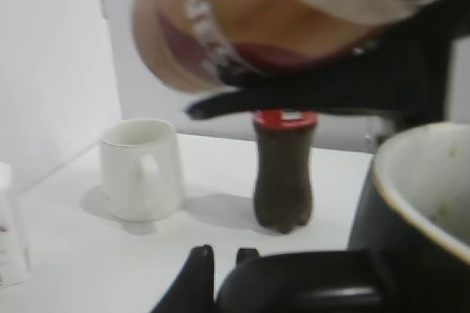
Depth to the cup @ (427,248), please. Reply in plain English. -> The cup @ (427,248) sits about 2.5 in away.
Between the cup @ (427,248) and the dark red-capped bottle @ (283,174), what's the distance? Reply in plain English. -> Straight line: 13.5 in.
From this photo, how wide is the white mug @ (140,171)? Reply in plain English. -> It measures about 3.3 in.
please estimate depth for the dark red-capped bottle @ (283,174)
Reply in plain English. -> It's about 16.0 in away.
